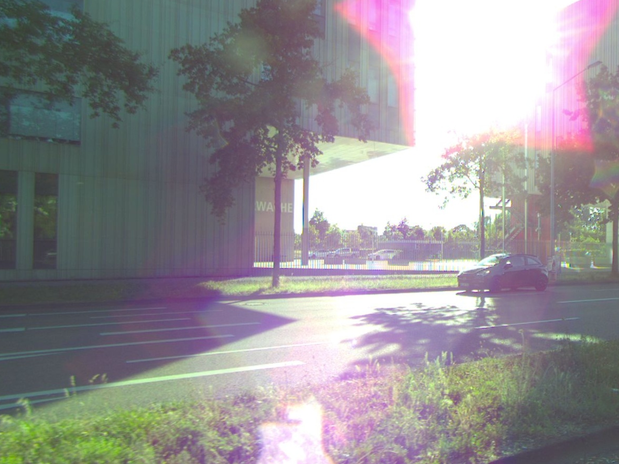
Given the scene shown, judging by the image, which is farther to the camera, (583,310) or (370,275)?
(370,275)

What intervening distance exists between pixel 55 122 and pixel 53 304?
34.5 ft

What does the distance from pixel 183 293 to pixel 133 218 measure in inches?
335

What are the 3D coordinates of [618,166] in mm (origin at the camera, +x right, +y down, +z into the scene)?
(16561, -3436, 25626)

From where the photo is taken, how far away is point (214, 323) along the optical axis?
10022 millimetres

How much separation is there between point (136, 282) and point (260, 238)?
25.6 meters

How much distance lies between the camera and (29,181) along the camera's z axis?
22.2 meters

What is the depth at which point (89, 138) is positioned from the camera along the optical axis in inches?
908

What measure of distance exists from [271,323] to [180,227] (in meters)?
15.4

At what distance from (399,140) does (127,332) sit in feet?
74.2

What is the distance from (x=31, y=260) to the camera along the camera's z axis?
22.2 metres

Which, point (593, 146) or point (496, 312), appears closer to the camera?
point (496, 312)

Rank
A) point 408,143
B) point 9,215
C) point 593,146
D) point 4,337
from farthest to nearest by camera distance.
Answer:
point 408,143
point 593,146
point 9,215
point 4,337

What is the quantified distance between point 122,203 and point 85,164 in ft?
6.54

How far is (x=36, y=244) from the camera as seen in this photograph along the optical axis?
2231 centimetres

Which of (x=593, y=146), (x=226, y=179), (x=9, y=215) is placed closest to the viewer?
(x=226, y=179)

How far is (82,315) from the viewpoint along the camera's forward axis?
1217 centimetres

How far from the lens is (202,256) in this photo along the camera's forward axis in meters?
24.8

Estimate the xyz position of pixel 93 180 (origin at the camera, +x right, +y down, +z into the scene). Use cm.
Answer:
(-877, -203, 2307)

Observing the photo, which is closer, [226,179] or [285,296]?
[285,296]

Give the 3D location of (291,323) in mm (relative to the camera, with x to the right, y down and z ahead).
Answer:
(-298, 1626, 9678)

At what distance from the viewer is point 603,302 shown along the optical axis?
12597 mm

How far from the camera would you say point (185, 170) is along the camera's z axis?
24.5m
